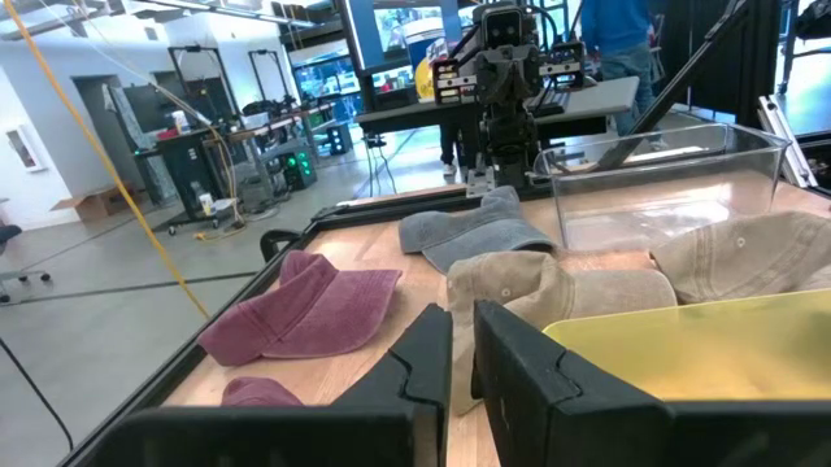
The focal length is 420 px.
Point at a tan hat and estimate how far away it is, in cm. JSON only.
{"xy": [521, 279], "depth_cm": 38.5}
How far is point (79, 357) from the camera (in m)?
2.39
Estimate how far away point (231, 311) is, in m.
0.43
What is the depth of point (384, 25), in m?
1.26
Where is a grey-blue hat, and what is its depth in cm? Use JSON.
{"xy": [491, 228], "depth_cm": 52.8}
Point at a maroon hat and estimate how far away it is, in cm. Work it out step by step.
Position in the image: (316, 318)
Edge pixels: (223, 312), (391, 295)
Apparent size = √((391 - 223)² + (312 - 295)²) = 169 px
Actual size ≈ 17.5 cm
Distance from the camera = focal length × actual size / apparent size = 420 × 17.5 / 169 = 43.5 cm
